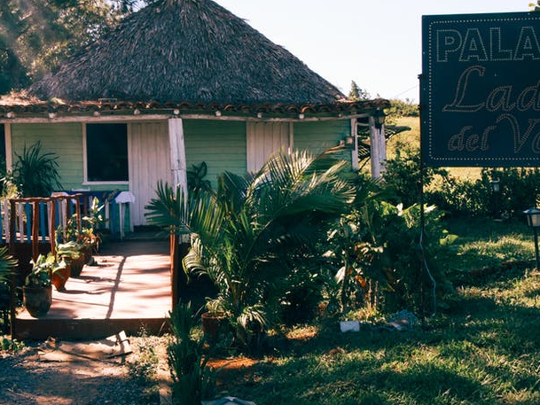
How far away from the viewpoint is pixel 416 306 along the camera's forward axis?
282 inches

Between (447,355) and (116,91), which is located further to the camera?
(116,91)

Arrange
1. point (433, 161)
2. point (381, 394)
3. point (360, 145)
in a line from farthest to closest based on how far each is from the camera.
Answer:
point (360, 145)
point (433, 161)
point (381, 394)

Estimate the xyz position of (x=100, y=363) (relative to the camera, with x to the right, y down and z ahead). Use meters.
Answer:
(-1.61, 1.53, 6.75)

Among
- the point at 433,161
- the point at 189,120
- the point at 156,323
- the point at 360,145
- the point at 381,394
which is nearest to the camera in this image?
the point at 381,394

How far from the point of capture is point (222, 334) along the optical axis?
22.3ft

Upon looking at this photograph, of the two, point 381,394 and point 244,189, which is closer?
point 381,394

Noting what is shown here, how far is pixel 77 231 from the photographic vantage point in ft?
32.6

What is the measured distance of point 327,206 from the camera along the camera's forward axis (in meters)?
6.06

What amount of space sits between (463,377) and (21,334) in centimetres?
470

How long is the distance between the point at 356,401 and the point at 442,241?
2.88 m

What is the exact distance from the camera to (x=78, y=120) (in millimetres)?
11282

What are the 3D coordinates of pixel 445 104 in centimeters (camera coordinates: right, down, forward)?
(153, -86, 629)

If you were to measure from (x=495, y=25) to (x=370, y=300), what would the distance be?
3.09 metres

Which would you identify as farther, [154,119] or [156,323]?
[154,119]

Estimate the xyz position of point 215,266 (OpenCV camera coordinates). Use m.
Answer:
(-0.49, 0.57, 6.39)

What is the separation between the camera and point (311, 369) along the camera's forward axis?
5.65 meters

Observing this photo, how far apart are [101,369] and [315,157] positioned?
9.12ft

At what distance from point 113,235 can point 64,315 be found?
186 inches

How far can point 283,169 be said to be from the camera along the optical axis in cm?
653

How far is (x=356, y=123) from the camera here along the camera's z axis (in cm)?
1284

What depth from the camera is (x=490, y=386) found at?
197 inches

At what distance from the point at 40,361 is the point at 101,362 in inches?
24.0
